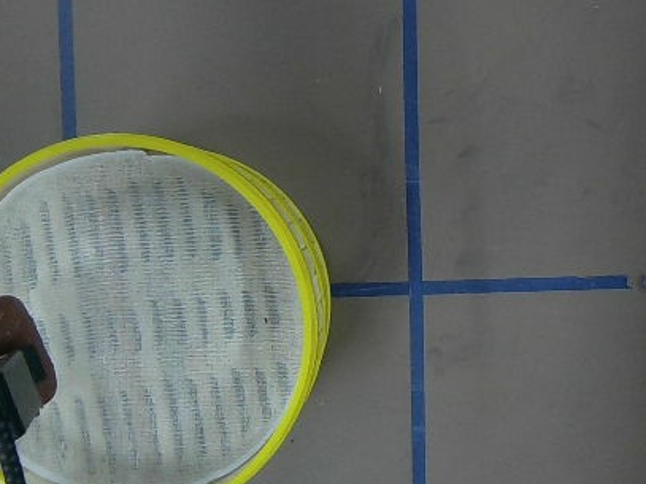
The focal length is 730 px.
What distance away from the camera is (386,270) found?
52.9 cm

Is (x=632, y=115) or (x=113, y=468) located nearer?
(x=113, y=468)

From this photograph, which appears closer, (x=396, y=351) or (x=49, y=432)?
(x=49, y=432)

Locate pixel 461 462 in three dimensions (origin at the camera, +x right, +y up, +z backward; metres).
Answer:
(0.101, -0.162, -0.534)

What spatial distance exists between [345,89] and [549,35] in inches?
5.95

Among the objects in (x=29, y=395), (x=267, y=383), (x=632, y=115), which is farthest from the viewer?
(x=632, y=115)

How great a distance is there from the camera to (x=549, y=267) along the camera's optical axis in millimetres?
520

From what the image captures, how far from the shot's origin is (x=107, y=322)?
0.459m

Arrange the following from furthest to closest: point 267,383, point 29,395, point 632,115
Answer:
point 632,115 → point 267,383 → point 29,395

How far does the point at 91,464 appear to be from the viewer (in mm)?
461

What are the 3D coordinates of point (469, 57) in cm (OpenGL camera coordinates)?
(10.4, 13.1, -51.5)

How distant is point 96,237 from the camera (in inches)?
17.88

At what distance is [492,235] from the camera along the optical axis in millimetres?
522

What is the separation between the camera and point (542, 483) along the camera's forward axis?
530mm

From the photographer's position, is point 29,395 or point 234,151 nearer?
point 29,395

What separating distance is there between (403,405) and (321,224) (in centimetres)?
14.5

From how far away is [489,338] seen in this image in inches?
20.74

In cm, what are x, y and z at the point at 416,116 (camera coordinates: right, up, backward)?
(6.7, 9.0, -52.1)

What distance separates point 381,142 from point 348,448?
0.225 meters

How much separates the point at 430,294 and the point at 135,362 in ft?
0.677

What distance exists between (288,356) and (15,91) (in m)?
0.280

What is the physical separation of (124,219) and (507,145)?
264mm

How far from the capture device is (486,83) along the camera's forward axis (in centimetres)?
51.5
